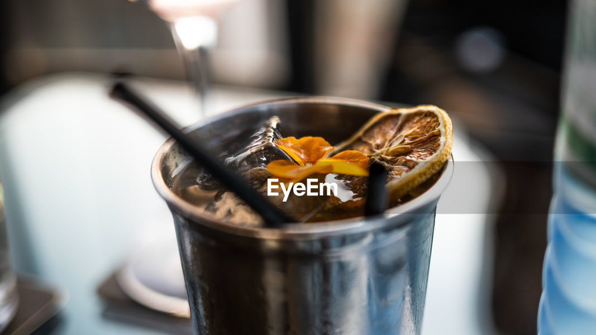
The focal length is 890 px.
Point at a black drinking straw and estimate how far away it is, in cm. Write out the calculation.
Pixel: (202, 156)
Opposite edges: (115, 83), (284, 223)
Span in the image = √((284 − 115)² + (223 − 83)²) = 219 px
Physical span ≈ 6.3 cm
Distance from the camera = focal length × physical span / span in the image = 890 × 6.3 / 219 = 25.6 cm
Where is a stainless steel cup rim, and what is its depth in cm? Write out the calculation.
Pixel: (293, 227)
Opposite edges: (152, 180), (441, 193)
Span in the image = √((441 − 152)² + (193 − 180)²) = 289 px
Physical span ≈ 8.2 cm
Distance from the camera = focal length × physical span / span in the image = 890 × 8.2 / 289 = 25.3 cm
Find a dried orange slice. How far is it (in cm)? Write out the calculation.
Pixel: (405, 145)
Opposite edges: (333, 151), (451, 138)
Span in the image = √((451 − 333)² + (151 − 138)²) = 119 px
Physical span ≈ 4.1 cm
Distance from the camera = focal length × physical span / span in the image = 890 × 4.1 / 119 = 30.7 cm
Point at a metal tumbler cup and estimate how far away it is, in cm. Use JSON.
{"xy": [303, 292], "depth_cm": 25.7}
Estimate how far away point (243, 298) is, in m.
0.263
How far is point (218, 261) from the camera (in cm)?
26.1
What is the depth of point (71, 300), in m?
0.426
